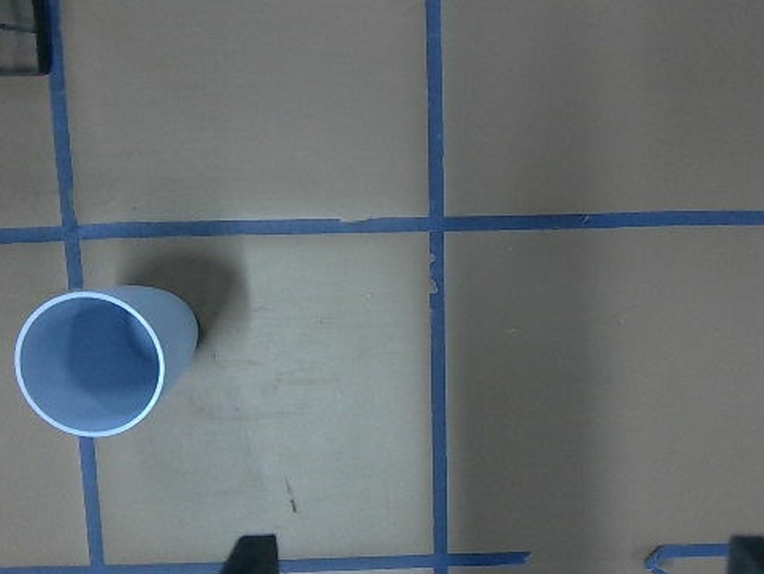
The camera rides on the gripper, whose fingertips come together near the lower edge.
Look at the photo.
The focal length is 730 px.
Q1. Still short of the light blue cup after the jaws advance 10 cm straight ahead?
A1. Yep

Q2. quick check: the light blue cup left or right of the tool tip
Reply in plain English.
A2. My answer: left.

